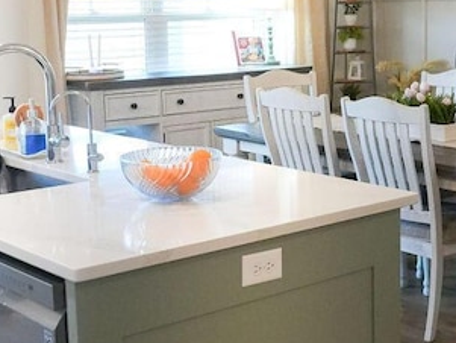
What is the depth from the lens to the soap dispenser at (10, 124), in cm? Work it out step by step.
Edges: (7, 96), (9, 151)
Physical size across the line of sight ≈ 20.4 cm
Size in the image = √((9 - 7)² + (151 - 96)²) = 55 px
Focal length ≈ 960 px
Depth = focal length · physical size / size in the image = 960 · 20.4 / 55 = 356.1 cm
